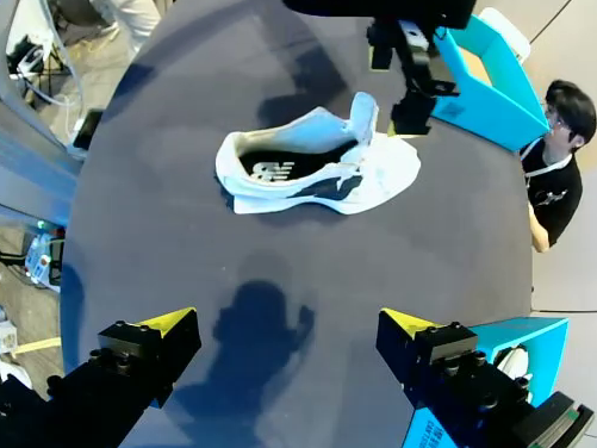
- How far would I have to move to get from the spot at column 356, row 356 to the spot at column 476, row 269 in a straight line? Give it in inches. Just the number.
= 10.7
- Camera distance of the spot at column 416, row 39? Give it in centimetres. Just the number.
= 10.1
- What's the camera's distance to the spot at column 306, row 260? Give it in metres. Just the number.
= 0.345
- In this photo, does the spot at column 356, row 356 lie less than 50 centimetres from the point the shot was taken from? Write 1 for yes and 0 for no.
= 1
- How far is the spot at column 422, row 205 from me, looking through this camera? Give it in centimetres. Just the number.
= 38.3
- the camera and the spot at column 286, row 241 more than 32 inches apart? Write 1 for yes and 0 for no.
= 0
